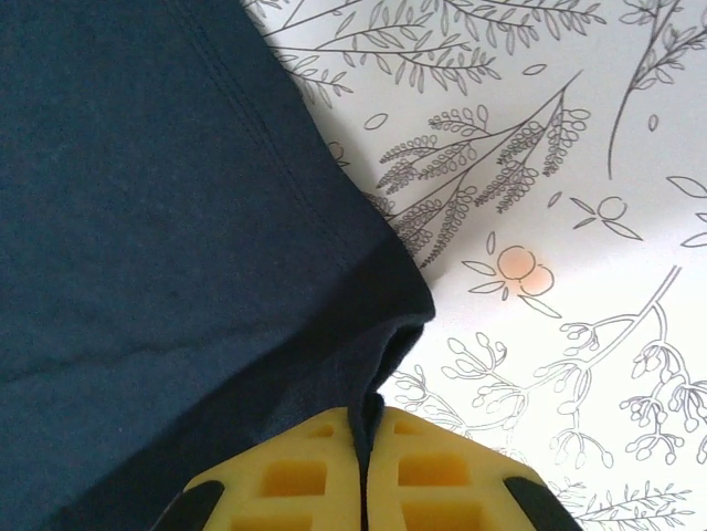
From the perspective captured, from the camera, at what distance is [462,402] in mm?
141

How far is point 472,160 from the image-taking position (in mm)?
128

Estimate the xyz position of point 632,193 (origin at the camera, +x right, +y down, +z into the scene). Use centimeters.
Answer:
(7.5, -2.0, 11.6)

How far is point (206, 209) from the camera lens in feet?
0.521

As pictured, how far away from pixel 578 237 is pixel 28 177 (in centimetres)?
21.4

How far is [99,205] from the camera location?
17.5cm

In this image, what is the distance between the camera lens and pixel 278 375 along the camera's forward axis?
16.2 centimetres

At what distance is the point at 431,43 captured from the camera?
12.6cm

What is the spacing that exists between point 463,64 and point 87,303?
17.6 cm

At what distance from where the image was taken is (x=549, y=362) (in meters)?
0.130

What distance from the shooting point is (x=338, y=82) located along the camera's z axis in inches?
5.38

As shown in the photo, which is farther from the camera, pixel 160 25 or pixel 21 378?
pixel 21 378

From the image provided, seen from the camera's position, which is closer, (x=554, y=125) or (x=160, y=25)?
(x=554, y=125)

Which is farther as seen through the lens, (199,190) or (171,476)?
(171,476)

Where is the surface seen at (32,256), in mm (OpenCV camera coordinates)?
(-144, -4, 189)

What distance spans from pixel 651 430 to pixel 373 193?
108mm

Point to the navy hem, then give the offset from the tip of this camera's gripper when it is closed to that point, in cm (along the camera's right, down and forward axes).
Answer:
(167, 221), offset (-7.4, -5.2, 7.2)

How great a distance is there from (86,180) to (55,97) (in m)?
0.034
